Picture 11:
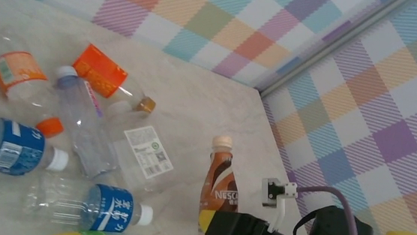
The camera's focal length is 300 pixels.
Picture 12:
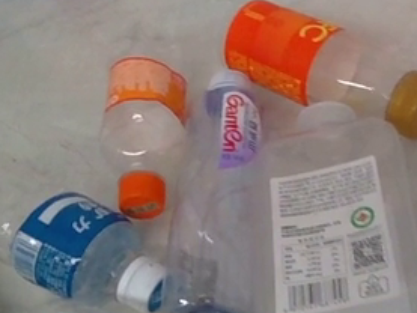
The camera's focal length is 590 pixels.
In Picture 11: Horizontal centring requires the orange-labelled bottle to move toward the right.
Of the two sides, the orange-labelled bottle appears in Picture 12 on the right.
